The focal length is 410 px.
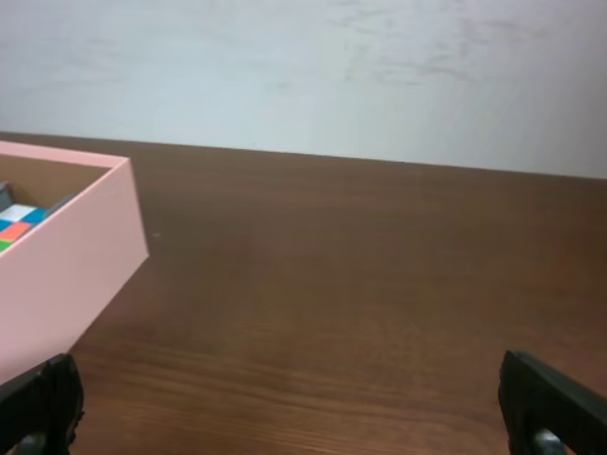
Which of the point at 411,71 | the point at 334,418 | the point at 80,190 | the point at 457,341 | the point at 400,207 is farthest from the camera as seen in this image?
the point at 411,71

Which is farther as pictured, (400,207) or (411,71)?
(411,71)

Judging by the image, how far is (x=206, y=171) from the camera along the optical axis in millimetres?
552

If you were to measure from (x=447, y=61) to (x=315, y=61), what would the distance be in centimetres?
16.8

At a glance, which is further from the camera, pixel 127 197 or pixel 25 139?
pixel 25 139

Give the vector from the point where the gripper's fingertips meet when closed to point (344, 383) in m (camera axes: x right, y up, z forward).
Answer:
(0.034, -0.074, 0.193)

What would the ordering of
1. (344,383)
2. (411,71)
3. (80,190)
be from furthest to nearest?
(411,71)
(80,190)
(344,383)

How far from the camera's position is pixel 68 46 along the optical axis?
56.0 cm

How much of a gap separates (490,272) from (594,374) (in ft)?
0.387

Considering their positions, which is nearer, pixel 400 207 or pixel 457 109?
pixel 400 207

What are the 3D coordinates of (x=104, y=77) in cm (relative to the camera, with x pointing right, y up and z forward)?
(-29.2, 22.0, 58.1)

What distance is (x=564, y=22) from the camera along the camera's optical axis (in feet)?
1.634

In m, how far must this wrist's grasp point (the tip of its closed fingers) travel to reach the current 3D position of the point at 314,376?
0.209

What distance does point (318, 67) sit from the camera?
550 mm

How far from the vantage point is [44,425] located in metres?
0.079

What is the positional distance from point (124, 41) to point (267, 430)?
1.759ft

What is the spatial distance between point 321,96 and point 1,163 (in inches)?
15.32

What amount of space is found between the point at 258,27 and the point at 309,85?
9.9cm

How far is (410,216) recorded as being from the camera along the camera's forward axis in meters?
0.479

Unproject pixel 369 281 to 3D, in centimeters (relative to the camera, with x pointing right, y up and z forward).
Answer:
(6.0, -4.9, 38.0)

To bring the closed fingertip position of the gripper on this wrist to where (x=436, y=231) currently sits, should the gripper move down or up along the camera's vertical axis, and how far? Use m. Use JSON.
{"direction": "up", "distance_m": 0.030}

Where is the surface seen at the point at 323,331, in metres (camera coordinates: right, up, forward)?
(0.015, -0.082, 0.325)

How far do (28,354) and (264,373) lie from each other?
0.156 m

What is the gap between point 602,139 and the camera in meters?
0.569

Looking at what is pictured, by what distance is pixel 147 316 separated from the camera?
327 mm

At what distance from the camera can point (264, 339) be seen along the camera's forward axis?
1.034 feet

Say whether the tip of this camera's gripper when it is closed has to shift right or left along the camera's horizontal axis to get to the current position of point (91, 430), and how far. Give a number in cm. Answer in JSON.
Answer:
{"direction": "left", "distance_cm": 12.6}
